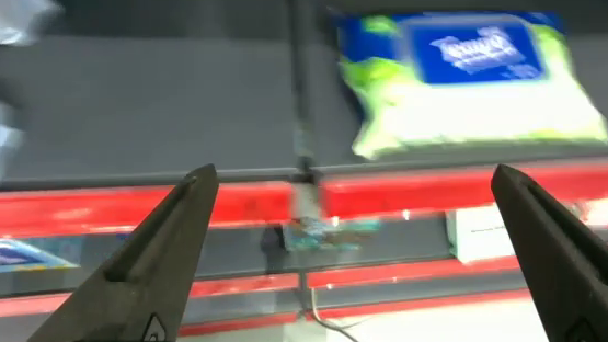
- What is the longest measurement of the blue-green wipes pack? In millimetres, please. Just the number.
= 174
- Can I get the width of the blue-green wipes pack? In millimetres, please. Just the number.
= 104
